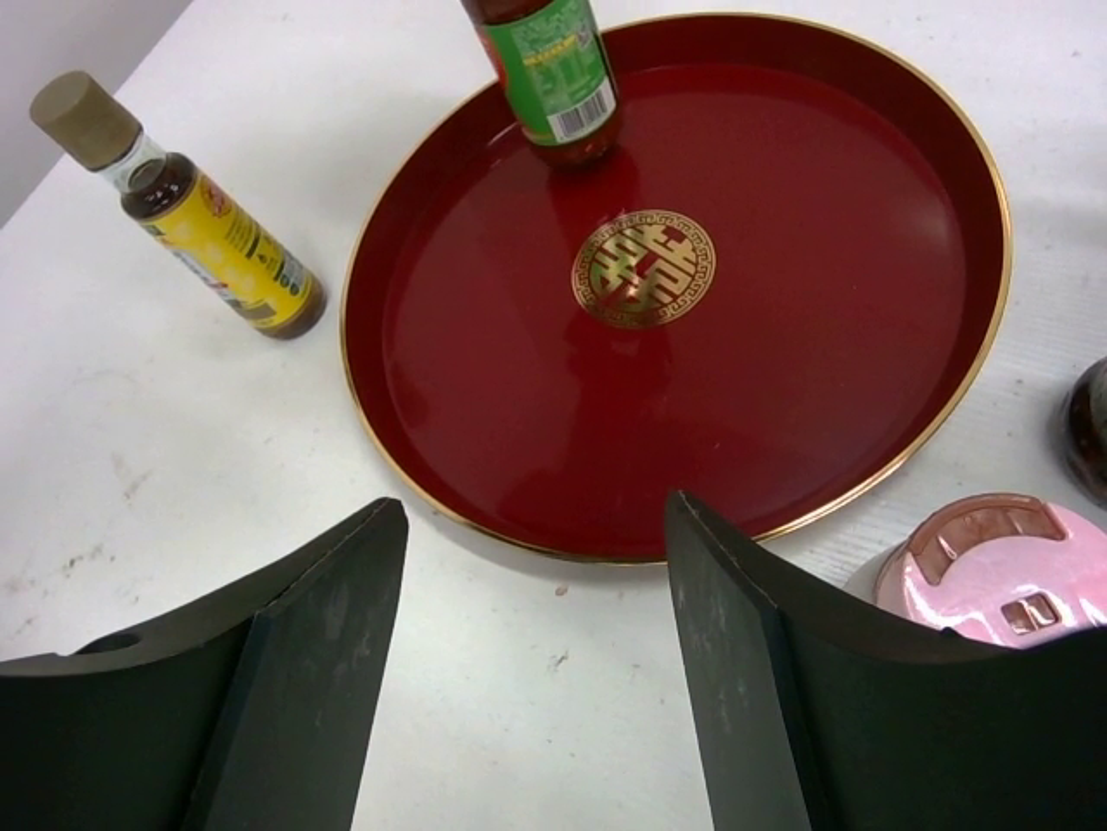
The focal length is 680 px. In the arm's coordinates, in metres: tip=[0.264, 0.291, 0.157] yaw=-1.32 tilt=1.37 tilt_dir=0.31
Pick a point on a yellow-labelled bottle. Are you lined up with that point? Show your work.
Yellow-labelled bottle: at (182, 208)
Going straight down, the gripper lands at: (642, 630)
Error right in the image ~ -0.175 m
Error up in the image ~ 0.172 m
Image right, in the arm's axes = (cos(yaw), sin(yaw)) = (cos(-1.32), sin(-1.32)) = (0.248, -0.969)
Image up, in the arm's axes = (-sin(yaw), cos(yaw)) = (0.969, 0.248)
Move = error right * image right + error up * image up = -0.175 * (0.248, -0.969) + 0.172 * (0.969, 0.248) = (0.123, 0.212) m
Target = tip + move = (0.264, 0.291) + (0.123, 0.212) = (0.387, 0.503) m
Distance to move = sqrt(0.123**2 + 0.212**2) = 0.245 m
Lined up (within 0.02 m)? 0.245 >= 0.02, so no
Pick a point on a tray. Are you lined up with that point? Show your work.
Tray: at (543, 388)
Going straight down, the gripper lands at: (642, 630)
Error right in the image ~ -0.038 m
Error up in the image ~ 0.110 m
Image right, in the arm's axes = (cos(yaw), sin(yaw)) = (cos(-1.32), sin(-1.32)) = (0.248, -0.969)
Image up, in the arm's axes = (-sin(yaw), cos(yaw)) = (0.969, 0.248)
Move = error right * image right + error up * image up = -0.038 * (0.248, -0.969) + 0.110 * (0.969, 0.248) = (0.097, 0.064) m
Target = tip + move = (0.264, 0.291) + (0.097, 0.064) = (0.361, 0.355) m
Distance to move = sqrt(0.097**2 + 0.064**2) = 0.116 m
Lined up (within 0.02 m)? 0.116 >= 0.02, so no
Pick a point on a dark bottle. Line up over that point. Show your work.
Dark bottle: at (543, 44)
Going straight down, the gripper lands at: (642, 630)
Error right in the image ~ -0.008 m
Error up in the image ~ 0.221 m
Image right, in the arm's axes = (cos(yaw), sin(yaw)) = (cos(-1.32), sin(-1.32)) = (0.248, -0.969)
Image up, in the arm's axes = (-sin(yaw), cos(yaw)) = (0.969, 0.248)
Move = error right * image right + error up * image up = -0.008 * (0.248, -0.969) + 0.221 * (0.969, 0.248) = (0.212, 0.063) m
Target = tip + move = (0.264, 0.291) + (0.212, 0.063) = (0.476, 0.354) m
Distance to move = sqrt(0.212**2 + 0.063**2) = 0.221 m
Lined up before moving (within 0.02 m)? 0.221 >= 0.02, so no
